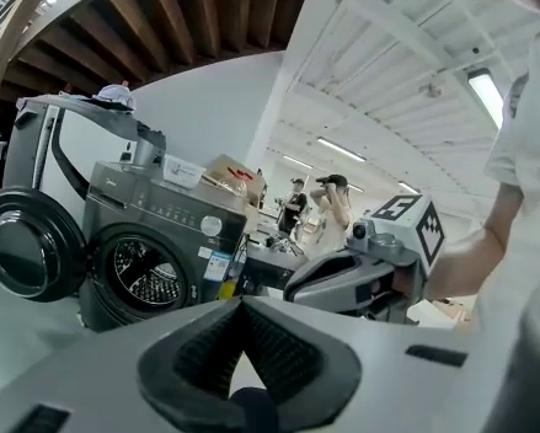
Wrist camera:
Q1. The point at (373, 292) or the point at (289, 169): which one is nearer the camera?
A1. point at (373, 292)

Q2. Quick one: the point at (399, 214) nearer the lens than the point at (171, 148)?
A2. yes

Q3. From this vantage point, how far off is the point at (258, 317)? Give it in metres. Just the number.
A3. 0.09

Q4. What's the z-distance of the point at (170, 57) from the camera? Give it in metres. Just the number.
A4. 1.37

Q5. Tell me how far it is between the point at (289, 169) and the point at (258, 317). Give it in metres. Just the number.
A5. 5.21

Q6. Judging from the image, how far is the point at (171, 148) from the point at (399, 214)? Give it in metres. Just the number.
A6. 2.12

